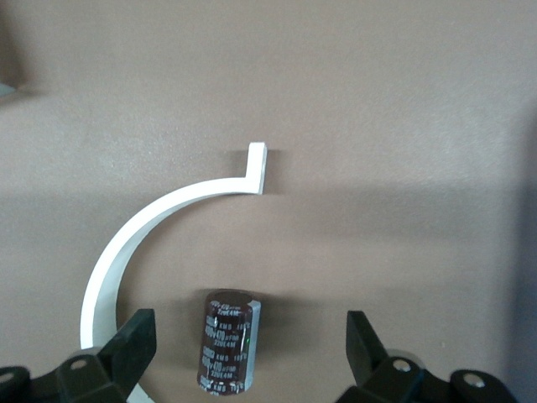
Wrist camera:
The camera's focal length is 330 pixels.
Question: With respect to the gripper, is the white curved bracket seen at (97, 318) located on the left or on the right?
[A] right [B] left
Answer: B

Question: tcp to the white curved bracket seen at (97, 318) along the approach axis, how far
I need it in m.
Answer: 0.006 meters

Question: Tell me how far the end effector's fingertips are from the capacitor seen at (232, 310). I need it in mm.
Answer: 14 millimeters

